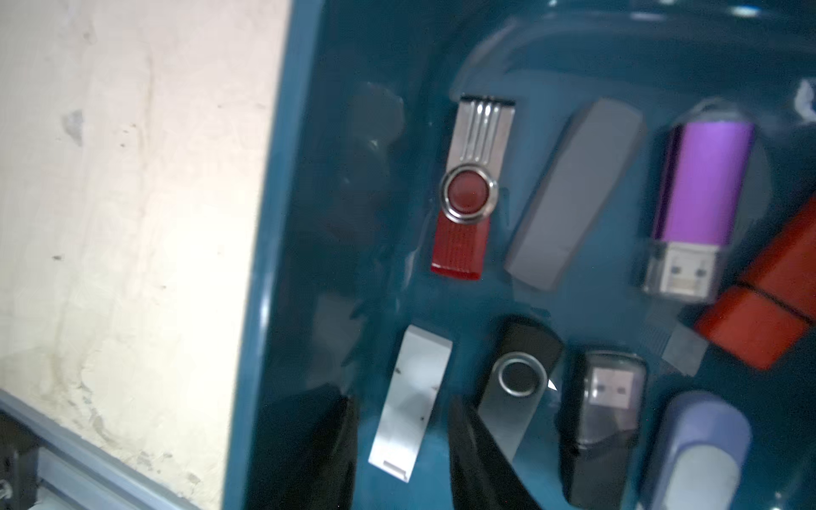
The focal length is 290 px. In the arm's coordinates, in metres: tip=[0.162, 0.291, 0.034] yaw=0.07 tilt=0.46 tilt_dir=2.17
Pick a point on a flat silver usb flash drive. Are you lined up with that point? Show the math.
Flat silver usb flash drive: at (412, 401)
Spot straight below the gripper: (414, 393)
Offset right in the image ≈ 0.000 m
Offset up in the image ≈ -0.003 m
Image right, in the arm's axes = (cos(yaw), sin(yaw)) = (cos(0.07), sin(0.07)) = (0.998, 0.070)
Image up, in the arm's axes = (-sin(yaw), cos(yaw)) = (-0.070, 0.998)
Move = offset right × image right + offset up × image up = 0.000 × (0.998, 0.070) + (-0.003) × (-0.070, 0.998) = (0.000, -0.003) m
New position = tip + move = (0.162, 0.291) + (0.000, -0.003) = (0.162, 0.288) m
Distance to move = √(0.000² + (-0.003)²) = 0.003 m
Lined up (within 0.02 m)? 0.003 < 0.02, so yes
